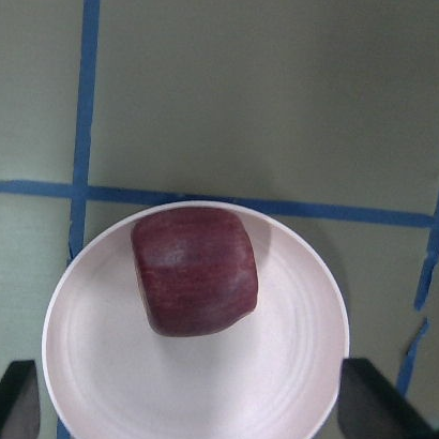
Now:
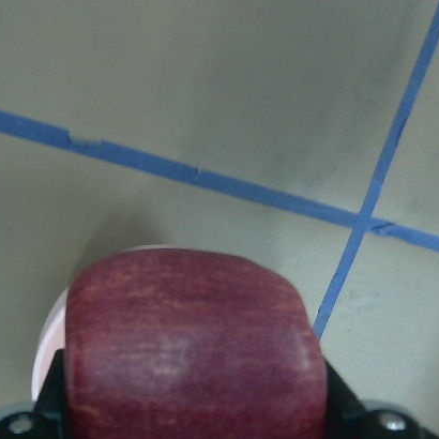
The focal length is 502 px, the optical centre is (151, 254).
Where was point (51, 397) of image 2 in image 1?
on the gripper
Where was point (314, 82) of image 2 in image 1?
out of view
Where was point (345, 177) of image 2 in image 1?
out of view
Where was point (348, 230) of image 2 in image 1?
out of view
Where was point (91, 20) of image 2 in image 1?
out of view
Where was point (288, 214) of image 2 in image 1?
out of view
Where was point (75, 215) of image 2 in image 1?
out of view
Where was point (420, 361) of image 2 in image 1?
out of view
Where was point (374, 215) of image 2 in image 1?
out of view
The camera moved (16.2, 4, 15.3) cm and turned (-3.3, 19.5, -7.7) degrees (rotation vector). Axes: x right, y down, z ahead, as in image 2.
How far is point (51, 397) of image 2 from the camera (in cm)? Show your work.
Same point in image 1: it moves with the camera, so can't triangulate
Depth by eye ≈ 12.2 cm
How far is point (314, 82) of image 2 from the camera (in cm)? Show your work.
Same point in image 1: out of view, so can't triangulate
Depth by eye ≈ 27.2 cm
